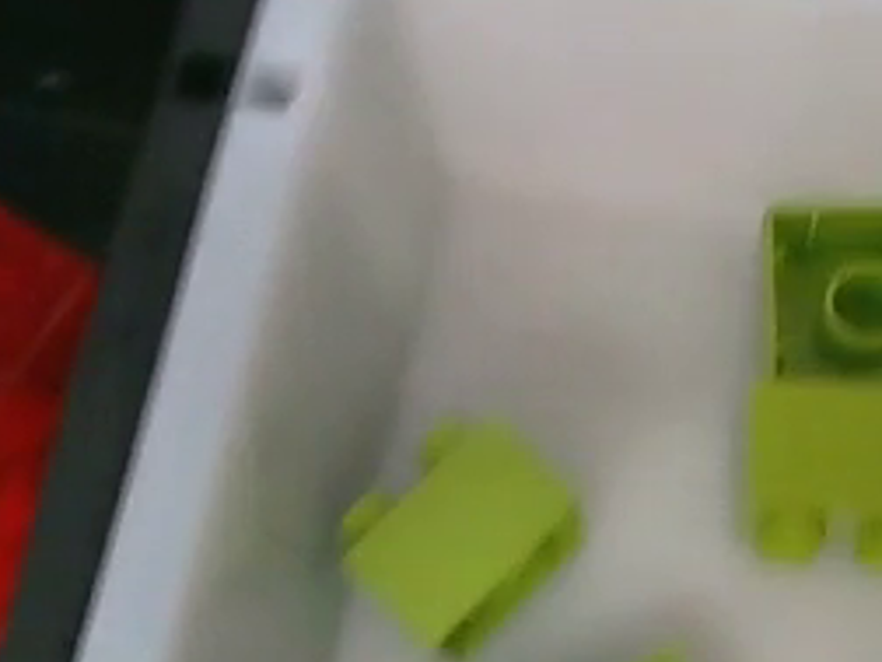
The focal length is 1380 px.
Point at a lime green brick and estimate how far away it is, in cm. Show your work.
Pixel: (453, 551)
Edges: (385, 606), (541, 455)
Size in the image = sqrt((541 - 385)**2 + (606 - 455)**2) = 217 px
True size ~ 3.2 cm
Depth = focal length * true size / size in the image = 1380 * 3.2 / 217 = 20.4 cm
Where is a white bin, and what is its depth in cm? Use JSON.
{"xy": [537, 96], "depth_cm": 21.1}
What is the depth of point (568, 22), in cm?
18.9
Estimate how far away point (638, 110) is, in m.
0.207
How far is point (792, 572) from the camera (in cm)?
22.7
